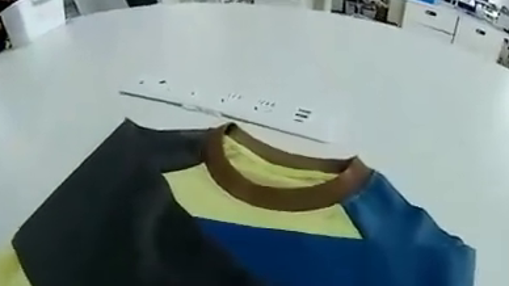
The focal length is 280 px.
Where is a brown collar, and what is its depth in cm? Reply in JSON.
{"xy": [312, 197], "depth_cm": 20.2}
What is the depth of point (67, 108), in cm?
32.5
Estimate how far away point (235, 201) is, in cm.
20.2
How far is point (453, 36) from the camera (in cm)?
143.4
